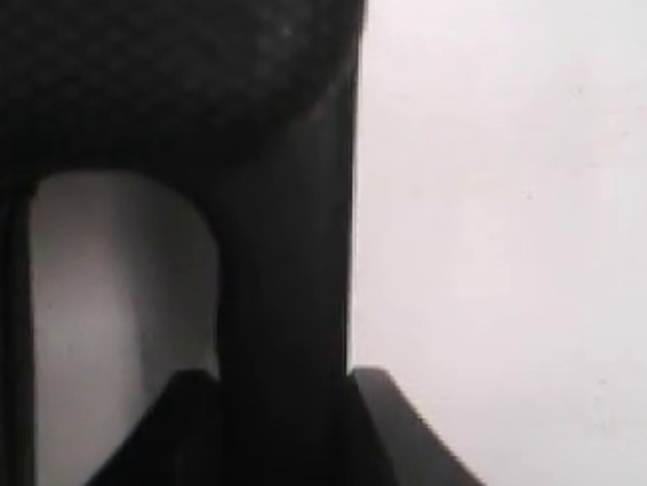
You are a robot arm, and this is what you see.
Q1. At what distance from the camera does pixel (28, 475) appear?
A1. 14.1 centimetres

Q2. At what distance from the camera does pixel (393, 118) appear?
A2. 14.5 centimetres

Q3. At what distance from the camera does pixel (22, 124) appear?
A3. 8.5 centimetres

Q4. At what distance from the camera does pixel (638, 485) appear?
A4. 16.9 centimetres

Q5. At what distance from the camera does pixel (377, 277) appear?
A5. 15.1 centimetres

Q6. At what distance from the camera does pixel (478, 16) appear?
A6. 14.3 centimetres

